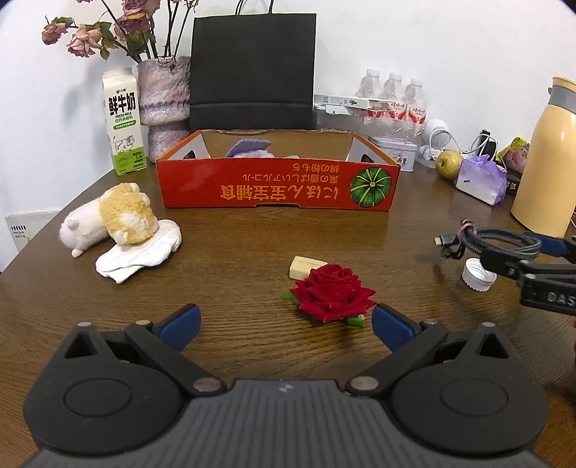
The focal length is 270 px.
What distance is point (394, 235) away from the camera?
0.313 meters

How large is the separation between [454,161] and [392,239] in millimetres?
354

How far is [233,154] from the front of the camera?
0.374 m

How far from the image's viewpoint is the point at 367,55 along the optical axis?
52.2cm

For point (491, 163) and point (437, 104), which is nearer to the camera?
point (491, 163)

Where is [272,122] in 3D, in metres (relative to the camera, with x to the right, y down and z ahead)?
(-0.028, -0.237, 0.506)

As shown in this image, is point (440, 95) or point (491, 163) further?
point (440, 95)

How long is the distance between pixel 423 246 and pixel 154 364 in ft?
1.005

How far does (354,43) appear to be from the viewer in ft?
1.656

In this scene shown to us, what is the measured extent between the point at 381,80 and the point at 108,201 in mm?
642

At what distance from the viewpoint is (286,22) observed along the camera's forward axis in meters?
0.395

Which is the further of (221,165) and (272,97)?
(272,97)

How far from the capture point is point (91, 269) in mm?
233

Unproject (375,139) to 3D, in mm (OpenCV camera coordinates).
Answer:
(194, -220, 535)

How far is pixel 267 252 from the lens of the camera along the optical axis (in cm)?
27.4

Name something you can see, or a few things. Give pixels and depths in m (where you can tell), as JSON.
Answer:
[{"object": "small pale yellow block", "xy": [304, 266]}, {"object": "cap", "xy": [477, 273], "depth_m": 0.224}, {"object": "worktop", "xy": [234, 248], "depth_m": 0.276}, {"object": "tall yellow flask", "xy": [547, 158]}, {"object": "open orange cardboard box", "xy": [277, 185], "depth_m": 0.338}, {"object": "plush toy", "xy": [108, 218], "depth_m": 0.237}]

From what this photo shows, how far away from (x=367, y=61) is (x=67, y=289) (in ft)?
2.371

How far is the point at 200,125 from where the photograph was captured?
1.639 feet
